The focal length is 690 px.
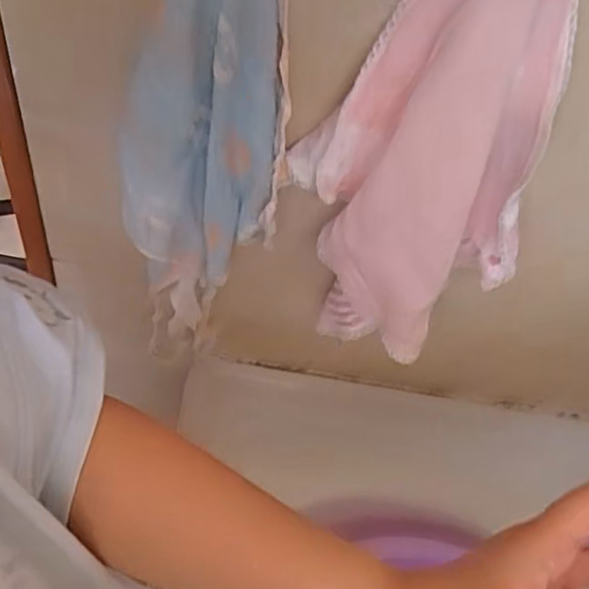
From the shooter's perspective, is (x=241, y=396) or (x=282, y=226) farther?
(x=241, y=396)

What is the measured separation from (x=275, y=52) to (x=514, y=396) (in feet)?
1.441

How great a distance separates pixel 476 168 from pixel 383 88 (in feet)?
0.214

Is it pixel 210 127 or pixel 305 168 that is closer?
pixel 210 127

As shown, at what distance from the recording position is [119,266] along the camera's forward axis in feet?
1.835

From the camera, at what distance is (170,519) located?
1.018 ft

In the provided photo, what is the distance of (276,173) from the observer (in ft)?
1.366

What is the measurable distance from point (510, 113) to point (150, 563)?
0.289 meters

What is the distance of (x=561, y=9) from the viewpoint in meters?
0.331

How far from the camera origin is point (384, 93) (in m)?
0.371

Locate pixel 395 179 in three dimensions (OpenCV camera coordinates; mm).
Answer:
(53, -62, 388)

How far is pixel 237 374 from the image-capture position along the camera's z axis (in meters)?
0.660

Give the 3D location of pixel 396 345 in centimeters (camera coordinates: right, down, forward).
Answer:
(6.7, 3.5, 48.8)

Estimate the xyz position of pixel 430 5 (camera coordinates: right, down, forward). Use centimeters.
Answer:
(6.1, -13.4, 33.5)

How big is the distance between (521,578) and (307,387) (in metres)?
0.386

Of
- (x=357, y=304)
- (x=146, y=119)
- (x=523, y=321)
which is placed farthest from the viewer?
(x=523, y=321)

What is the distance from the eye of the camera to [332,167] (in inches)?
15.84

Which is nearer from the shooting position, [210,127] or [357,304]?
[210,127]

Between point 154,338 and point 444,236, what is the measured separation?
0.272m

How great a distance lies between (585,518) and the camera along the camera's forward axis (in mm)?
310

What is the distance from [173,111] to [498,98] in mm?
166

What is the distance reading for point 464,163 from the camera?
38.3 centimetres

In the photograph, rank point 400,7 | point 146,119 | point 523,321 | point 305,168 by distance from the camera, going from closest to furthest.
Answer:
point 400,7 < point 146,119 < point 305,168 < point 523,321
